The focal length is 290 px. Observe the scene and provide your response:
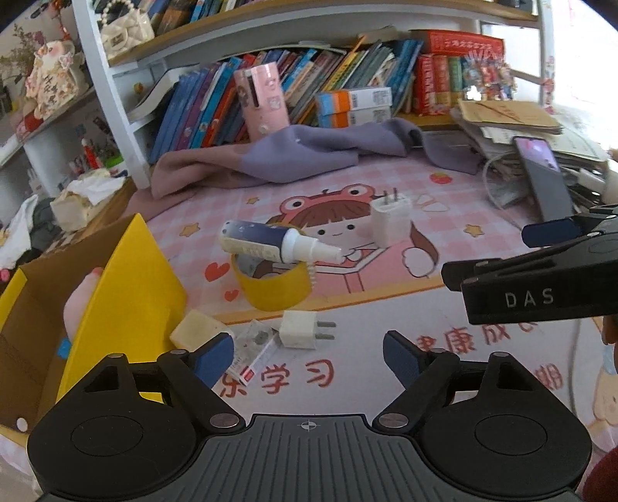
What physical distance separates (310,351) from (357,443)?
0.626 ft

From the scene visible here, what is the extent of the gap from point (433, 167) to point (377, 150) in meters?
0.105

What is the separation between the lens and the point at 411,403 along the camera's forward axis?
0.065 meters

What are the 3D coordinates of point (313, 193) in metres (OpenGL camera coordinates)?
(0.005, 0.111, -0.431)

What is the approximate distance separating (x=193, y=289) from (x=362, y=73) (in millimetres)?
521

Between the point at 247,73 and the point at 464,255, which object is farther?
the point at 247,73

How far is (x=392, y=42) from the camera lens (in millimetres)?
482

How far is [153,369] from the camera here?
0.273 ft

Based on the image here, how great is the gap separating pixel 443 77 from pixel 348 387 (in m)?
0.692

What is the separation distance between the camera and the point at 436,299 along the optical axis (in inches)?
10.00

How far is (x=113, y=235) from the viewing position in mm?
240

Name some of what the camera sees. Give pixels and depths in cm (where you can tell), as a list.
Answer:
- yellow tape roll [270, 293]: 26.4 cm
- cream block [193, 332]: 23.6 cm
- white nozzle [308, 248]: 24.6 cm
- pink plush [79, 297]: 19.0 cm
- clear packet [255, 351]
- small white plug [301, 329]: 22.9 cm

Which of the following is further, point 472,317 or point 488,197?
point 488,197

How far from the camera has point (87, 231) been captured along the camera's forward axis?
0.423m

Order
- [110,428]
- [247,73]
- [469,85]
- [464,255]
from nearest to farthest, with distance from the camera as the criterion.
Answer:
[110,428]
[464,255]
[247,73]
[469,85]

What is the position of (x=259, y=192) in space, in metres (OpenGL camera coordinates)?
(-0.084, 0.124, -0.464)

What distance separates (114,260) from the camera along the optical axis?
0.612 ft

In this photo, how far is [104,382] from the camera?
7.2cm
